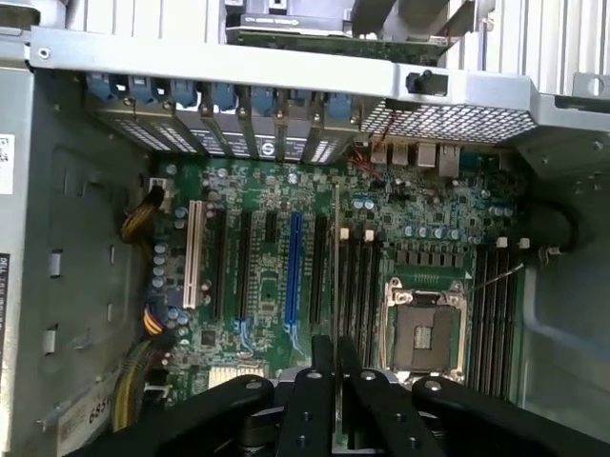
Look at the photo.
distance camera to pixel (194, 205) ... 29.8 cm
point-to-point distance the CPU socket at pixel (423, 334)–pixel (80, 315) ... 26.1 cm
pixel (363, 38) distance from lens ... 25.9 cm
